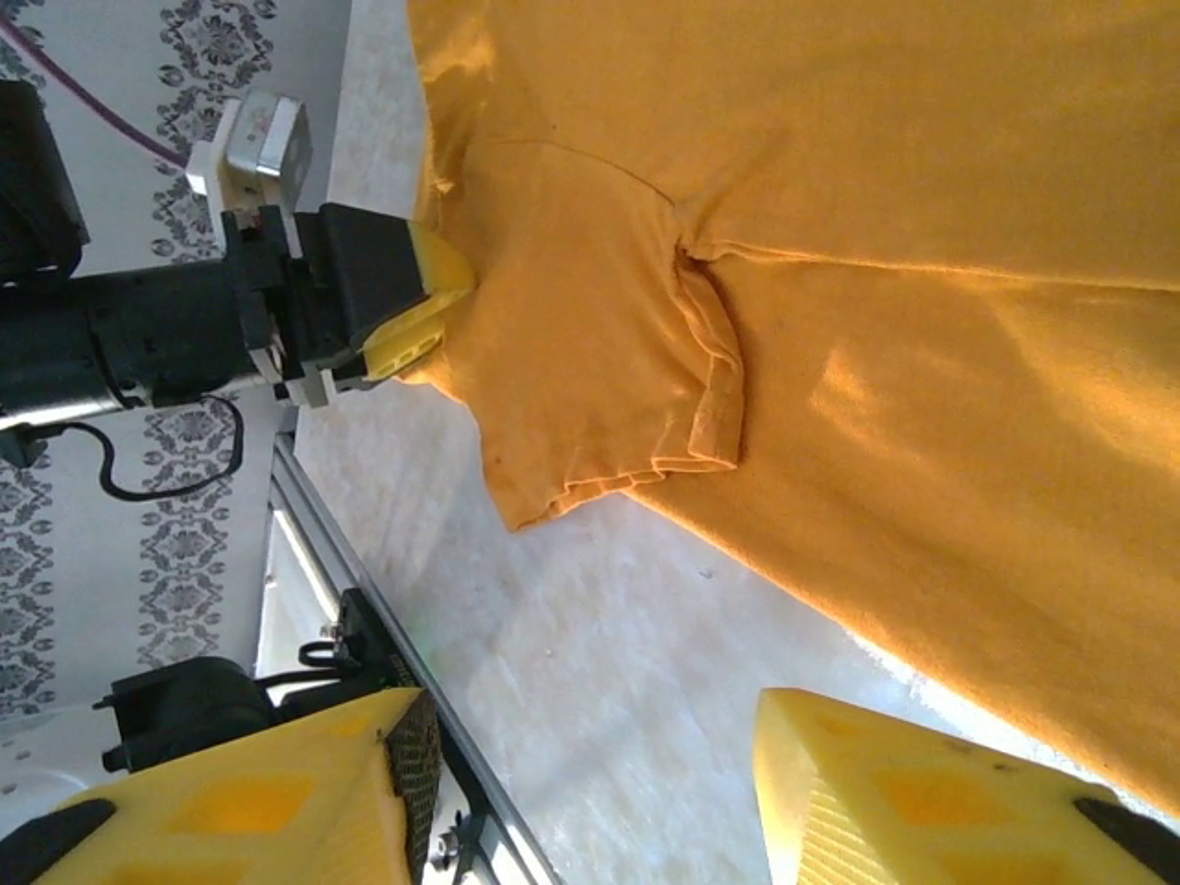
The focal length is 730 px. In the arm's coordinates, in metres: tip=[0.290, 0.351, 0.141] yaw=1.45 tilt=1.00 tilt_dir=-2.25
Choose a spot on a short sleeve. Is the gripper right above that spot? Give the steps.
Short sleeve: pixel (590, 351)
Where the gripper would land: (1010, 603)
Error right in the image ≈ -0.145 m
Error up in the image ≈ 0.075 m
Image right, in the arm's axes = (cos(yaw), sin(yaw)) = (cos(1.45), sin(1.45)) = (0.121, 0.993)
Image up, in the arm's axes = (-sin(yaw), cos(yaw)) = (-0.993, 0.121)
Move = error right · image right + error up · image up = -0.145 · (0.121, 0.993) + 0.075 · (-0.993, 0.121) = (-0.092, -0.135) m
New position = tip + move = (0.290, 0.351) + (-0.092, -0.135) = (0.198, 0.216) m
Length of the move = √((-0.092)² + (-0.135)²) = 0.163 m
Lined up (within 0.02 m)? 0.163 ≥ 0.02, so no
